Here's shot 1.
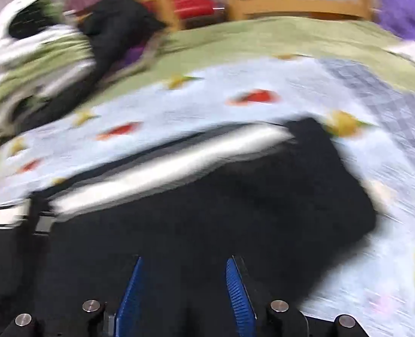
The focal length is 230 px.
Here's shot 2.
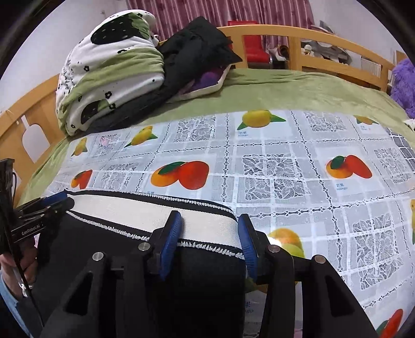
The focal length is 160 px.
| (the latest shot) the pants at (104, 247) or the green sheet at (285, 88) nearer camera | The pants |
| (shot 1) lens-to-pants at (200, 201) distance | 9.0 in |
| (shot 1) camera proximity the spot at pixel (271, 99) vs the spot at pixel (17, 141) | The spot at pixel (271, 99) |
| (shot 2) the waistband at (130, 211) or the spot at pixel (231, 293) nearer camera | The spot at pixel (231, 293) |
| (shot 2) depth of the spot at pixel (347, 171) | 6.2 in |
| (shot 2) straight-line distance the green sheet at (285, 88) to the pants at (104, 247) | 22.0 in |
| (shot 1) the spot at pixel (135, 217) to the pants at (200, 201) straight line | 2.8 in |
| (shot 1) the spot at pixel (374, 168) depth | 9.2 in |
